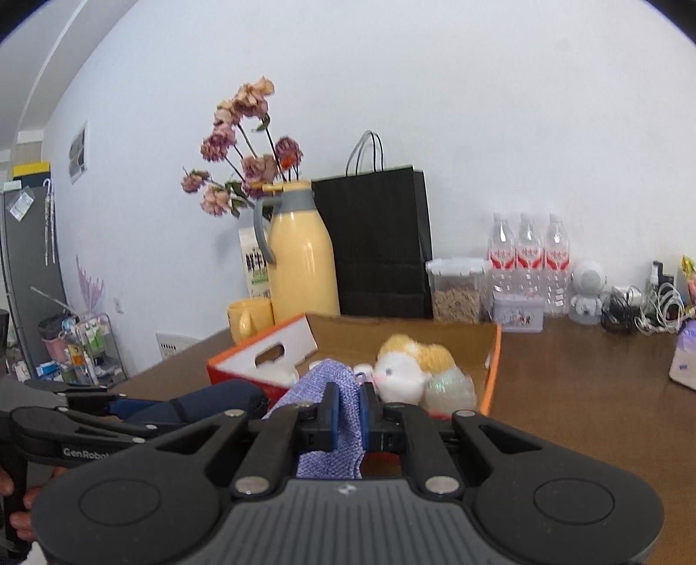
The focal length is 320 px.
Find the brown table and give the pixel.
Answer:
[587,391]

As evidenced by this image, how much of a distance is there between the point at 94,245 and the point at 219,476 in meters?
2.06

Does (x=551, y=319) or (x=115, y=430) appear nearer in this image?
(x=115, y=430)

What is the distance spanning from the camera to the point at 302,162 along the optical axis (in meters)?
0.79

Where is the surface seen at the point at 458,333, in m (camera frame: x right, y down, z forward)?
(0.157, 0.028, 0.446)

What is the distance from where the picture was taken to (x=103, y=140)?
118.6 centimetres

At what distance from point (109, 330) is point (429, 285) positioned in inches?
70.52

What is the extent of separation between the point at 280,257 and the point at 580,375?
1.811 feet

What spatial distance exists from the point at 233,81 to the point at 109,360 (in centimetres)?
170.4

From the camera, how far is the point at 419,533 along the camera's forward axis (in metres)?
0.04

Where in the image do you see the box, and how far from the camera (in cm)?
(491, 378), 28.3 cm

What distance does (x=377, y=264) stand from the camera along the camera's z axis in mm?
682

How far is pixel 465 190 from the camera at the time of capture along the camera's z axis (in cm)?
65.4

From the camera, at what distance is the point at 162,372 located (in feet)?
1.76

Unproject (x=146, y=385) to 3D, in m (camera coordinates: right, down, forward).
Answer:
(-0.359, 0.127, 0.486)

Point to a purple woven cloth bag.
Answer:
(349, 406)

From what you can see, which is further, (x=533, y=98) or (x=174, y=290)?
(x=174, y=290)

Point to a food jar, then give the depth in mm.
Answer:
[456, 291], 603 mm

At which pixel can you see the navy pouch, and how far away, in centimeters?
(204, 404), 21.1 centimeters

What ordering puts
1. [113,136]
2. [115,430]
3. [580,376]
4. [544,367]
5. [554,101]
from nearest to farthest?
[115,430], [580,376], [544,367], [554,101], [113,136]

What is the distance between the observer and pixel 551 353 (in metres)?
0.46

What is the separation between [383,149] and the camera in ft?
2.29
